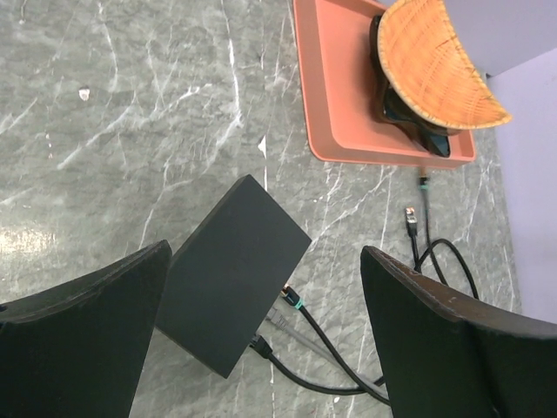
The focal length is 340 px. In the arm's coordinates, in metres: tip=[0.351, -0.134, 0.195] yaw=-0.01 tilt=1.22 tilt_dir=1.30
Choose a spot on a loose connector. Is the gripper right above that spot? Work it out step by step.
Loose connector: pixel (412, 218)
Where the gripper would land: (152, 274)
Gap right in the image ≈ 0.368 m
Gap up in the image ≈ 0.104 m
Image right, in the arm's axes = (cos(yaw), sin(yaw)) = (cos(-0.01), sin(-0.01)) = (1.000, -0.010)
Image up, in the arm's axes = (-sin(yaw), cos(yaw)) = (0.010, 1.000)
Move = gap right × image right + gap up × image up = 0.368 × (1.000, -0.010) + 0.104 × (0.010, 1.000) = (0.369, 0.100) m
Goal = tip + move = (0.351, -0.134) + (0.369, 0.100) = (0.720, -0.034) m
Length of the move = √(0.369² + 0.100²) = 0.382 m
Lined up (within 0.02 m)? 0.382 ≥ 0.02, so no
